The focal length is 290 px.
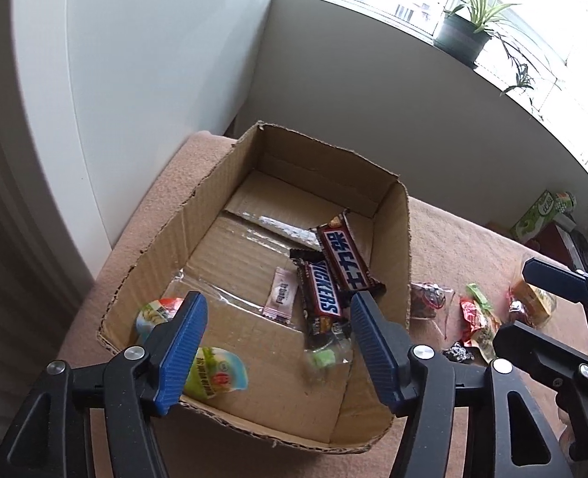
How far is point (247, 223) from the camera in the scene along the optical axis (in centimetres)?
26.1

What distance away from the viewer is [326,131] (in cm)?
74.7

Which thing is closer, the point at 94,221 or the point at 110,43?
the point at 110,43

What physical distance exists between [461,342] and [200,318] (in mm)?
260

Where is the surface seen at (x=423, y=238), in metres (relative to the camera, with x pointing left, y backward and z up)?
(-0.161, -0.330, -0.001)

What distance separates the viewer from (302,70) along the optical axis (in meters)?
0.625

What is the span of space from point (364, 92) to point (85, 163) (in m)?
0.679

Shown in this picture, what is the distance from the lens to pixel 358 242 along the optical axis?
0.935 feet

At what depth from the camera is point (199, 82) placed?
307mm

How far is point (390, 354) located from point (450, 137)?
32.40 inches

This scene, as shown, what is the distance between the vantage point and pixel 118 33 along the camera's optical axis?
4.72 inches

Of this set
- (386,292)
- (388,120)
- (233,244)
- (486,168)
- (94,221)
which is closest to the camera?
(94,221)

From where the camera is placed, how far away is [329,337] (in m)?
0.206

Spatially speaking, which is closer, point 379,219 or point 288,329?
point 288,329

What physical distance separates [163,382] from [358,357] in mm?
167

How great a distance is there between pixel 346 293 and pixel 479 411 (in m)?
0.166

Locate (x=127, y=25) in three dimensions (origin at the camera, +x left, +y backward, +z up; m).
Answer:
(0.107, -0.124, 0.138)

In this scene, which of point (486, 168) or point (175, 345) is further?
point (486, 168)

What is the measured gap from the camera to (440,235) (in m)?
0.344

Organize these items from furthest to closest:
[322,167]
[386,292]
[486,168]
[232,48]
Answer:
[486,168] > [232,48] > [322,167] > [386,292]

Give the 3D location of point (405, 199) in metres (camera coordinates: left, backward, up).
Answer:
(-0.107, -0.257, 0.036)

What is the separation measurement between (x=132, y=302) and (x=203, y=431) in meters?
0.095

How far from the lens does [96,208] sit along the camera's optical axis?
171 millimetres
